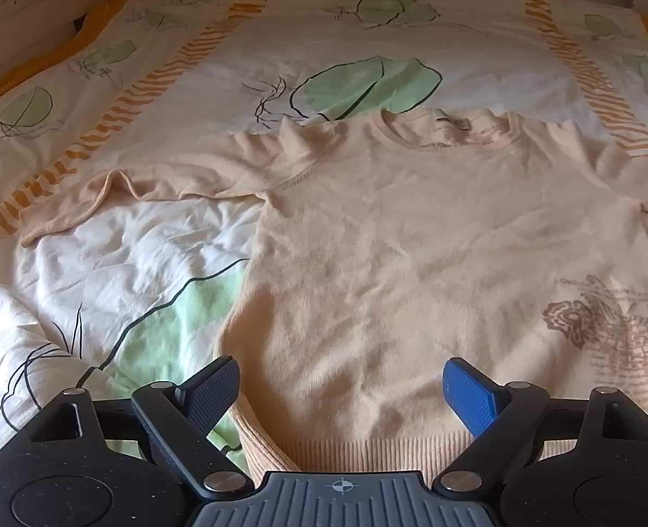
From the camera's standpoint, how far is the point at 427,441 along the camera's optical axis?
213mm

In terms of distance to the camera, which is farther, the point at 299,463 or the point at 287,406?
the point at 287,406

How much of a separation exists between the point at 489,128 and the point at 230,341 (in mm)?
382

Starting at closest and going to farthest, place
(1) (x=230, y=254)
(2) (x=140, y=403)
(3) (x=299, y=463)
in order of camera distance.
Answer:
(2) (x=140, y=403) → (3) (x=299, y=463) → (1) (x=230, y=254)

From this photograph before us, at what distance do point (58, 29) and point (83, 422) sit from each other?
127.6cm

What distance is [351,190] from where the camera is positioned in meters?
0.395

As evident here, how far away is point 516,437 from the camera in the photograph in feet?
0.235

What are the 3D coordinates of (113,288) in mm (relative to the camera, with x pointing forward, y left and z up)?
(332, 194, -22)

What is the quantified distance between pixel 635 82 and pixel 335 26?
2.297 feet

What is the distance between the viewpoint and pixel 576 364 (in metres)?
0.232

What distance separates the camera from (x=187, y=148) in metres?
0.493

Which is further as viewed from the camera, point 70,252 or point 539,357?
point 70,252

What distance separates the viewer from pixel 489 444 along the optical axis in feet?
0.230

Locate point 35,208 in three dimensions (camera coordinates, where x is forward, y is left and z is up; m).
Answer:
(0.434, 0.390, 0.076)

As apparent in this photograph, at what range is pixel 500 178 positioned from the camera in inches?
14.96

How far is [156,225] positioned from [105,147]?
262 mm

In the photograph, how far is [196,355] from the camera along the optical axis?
27.9 centimetres

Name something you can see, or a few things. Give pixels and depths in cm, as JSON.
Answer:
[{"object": "beige long-sleeved sweater", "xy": [417, 257], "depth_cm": 31.8}]
